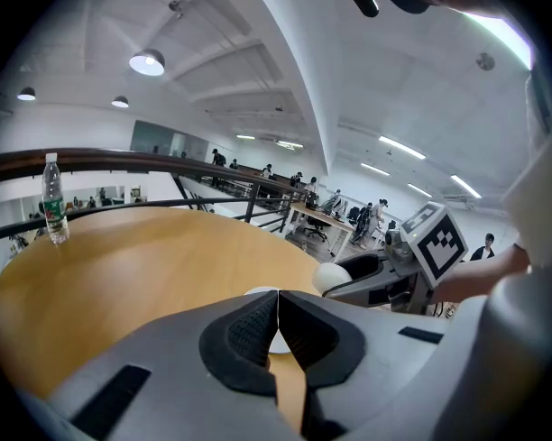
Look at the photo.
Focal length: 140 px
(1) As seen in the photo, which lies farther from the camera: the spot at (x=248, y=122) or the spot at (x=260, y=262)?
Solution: The spot at (x=248, y=122)
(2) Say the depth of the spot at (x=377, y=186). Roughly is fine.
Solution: Approx. 5.0 meters
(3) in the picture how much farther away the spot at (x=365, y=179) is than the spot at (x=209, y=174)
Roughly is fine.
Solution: Approx. 4.3 meters
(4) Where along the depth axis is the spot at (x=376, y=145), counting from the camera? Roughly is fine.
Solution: Approx. 3.7 meters
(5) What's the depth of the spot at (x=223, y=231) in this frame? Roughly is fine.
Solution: Approx. 0.5 meters
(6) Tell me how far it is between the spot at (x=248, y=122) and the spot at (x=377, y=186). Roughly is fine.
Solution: Approx. 6.3 meters
